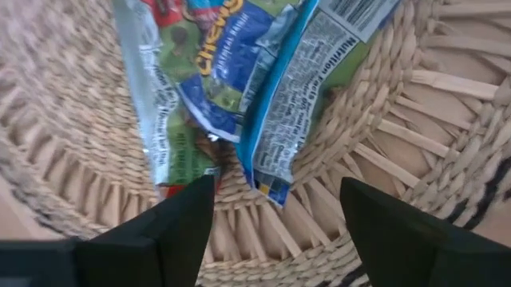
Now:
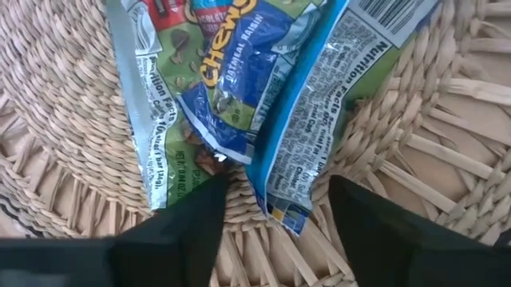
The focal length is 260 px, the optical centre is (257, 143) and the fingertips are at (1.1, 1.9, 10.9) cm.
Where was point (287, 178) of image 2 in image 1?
[271, 155]
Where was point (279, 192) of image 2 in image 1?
[264, 168]
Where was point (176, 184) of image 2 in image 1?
[176, 163]
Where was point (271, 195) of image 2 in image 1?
[258, 171]
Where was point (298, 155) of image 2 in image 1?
[280, 134]
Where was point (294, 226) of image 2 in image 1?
[277, 198]
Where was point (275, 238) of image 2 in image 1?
[263, 215]
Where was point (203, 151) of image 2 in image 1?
[200, 133]
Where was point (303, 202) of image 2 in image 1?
[285, 176]
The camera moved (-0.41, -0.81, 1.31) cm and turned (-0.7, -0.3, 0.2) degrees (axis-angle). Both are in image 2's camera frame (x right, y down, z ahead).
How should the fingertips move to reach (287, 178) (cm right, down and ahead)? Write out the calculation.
In image 1: (271, 155)
Lens distortion: small
Corrected for the turn = (271, 155) rotated by (0.7, 0.3, -0.2) degrees = (272, 152)
Disparity in y = 152 - 178 = -26 px
Pixels from centre = 152 - 143 = 9 px
Depth = (focal length * move down - pixels from centre * move ahead) / disparity = (260 * (-0.81) - 9 * 1.31) / (-26) = (-210.6 - 11.79) / (-26) = -222.39 / (-26) = 8.6 cm
Right of the camera = (x - centre x) * depth / focal length = (287 - 257) * 8.6 / 260 = 1.0 cm
Down from the camera = (y - centre y) * depth / focal length = (178 - 143) * 8.6 / 260 = 1.2 cm
Offset = (right, down, depth) - fingertips = (1.0, 1.2, 8.6) - (1.1, 1.9, 10.9) = (-0.1, -0.7, -2.3) cm
Between the fingers? maybe
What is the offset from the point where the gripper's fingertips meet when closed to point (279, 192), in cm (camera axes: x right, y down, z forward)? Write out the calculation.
In image 1: (264, 168)
Lens distortion: small
Corrected for the turn = (264, 168) rotated by (0.7, 0.3, -0.2) degrees = (265, 165)
Disparity in y = 165 - 192 = -27 px
Pixels from centre = 165 - 143 = 22 px
Depth = (focal length * move down - pixels from centre * move ahead) / disparity = (260 * (-0.81) - 22 * 1.31) / (-27) = (-210.6 - 28.82) / (-27) = -239.42 / (-27) = 8.9 cm
Right of the camera = (x - centre x) * depth / focal length = (279 - 257) * 8.9 / 260 = 0.8 cm
Down from the camera = (y - centre y) * depth / focal length = (192 - 143) * 8.9 / 260 = 1.7 cm
Offset = (right, down, depth) - fingertips = (0.8, 1.7, 8.9) - (1.1, 1.9, 10.9) = (-0.3, -0.2, -2.0) cm
Between the fingers? yes
